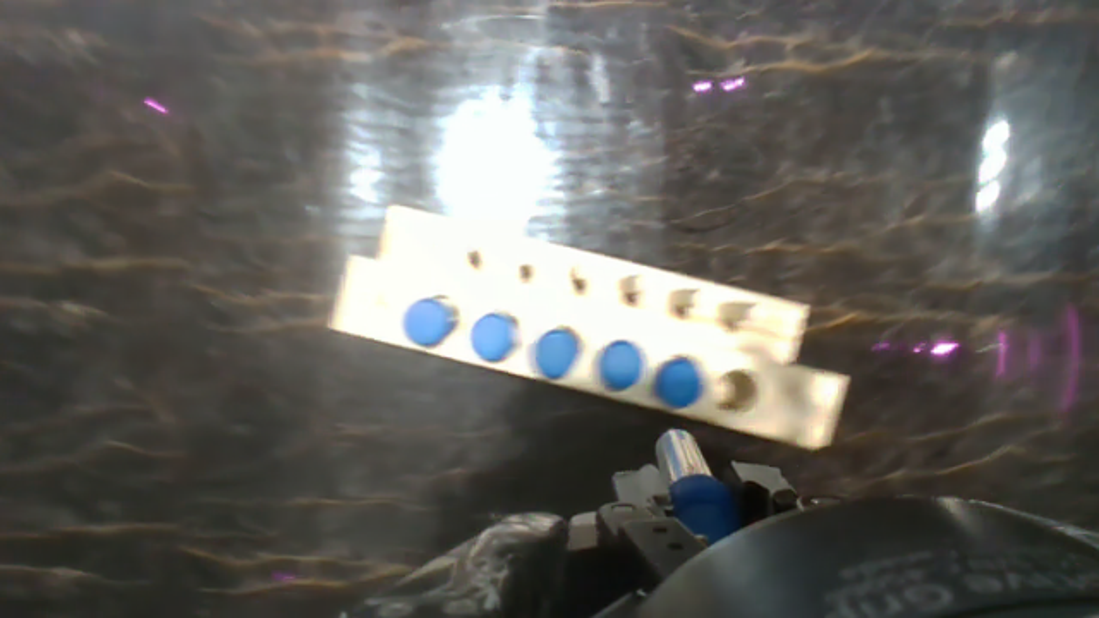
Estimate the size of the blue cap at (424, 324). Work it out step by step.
True span ≈ 2.1 cm
Opposite edges: (410, 339), (445, 304)
Span in pixels = √((445 − 410)² + (339 − 304)²) = 49 px
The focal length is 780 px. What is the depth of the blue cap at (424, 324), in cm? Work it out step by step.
Depth = focal length × true span / span in pixels = 780 × 2.1 / 49 = 33.4 cm
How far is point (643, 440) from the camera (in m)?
0.448
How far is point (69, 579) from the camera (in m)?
0.426
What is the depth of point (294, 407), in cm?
43.2
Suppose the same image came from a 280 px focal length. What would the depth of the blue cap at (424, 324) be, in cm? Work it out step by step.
Depth = focal length × true span / span in pixels = 280 × 2.1 / 49 = 12.0 cm
